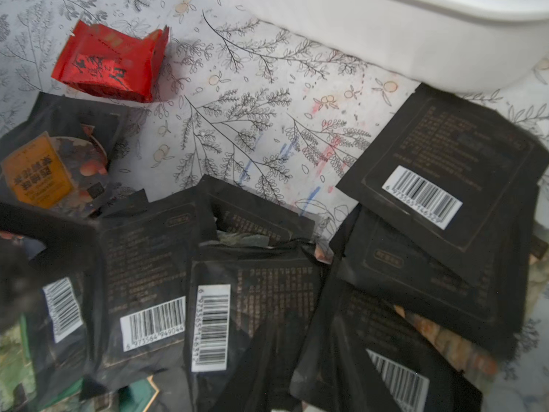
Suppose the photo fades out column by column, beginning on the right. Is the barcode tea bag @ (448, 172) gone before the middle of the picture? yes
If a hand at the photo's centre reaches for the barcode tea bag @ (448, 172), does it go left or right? right
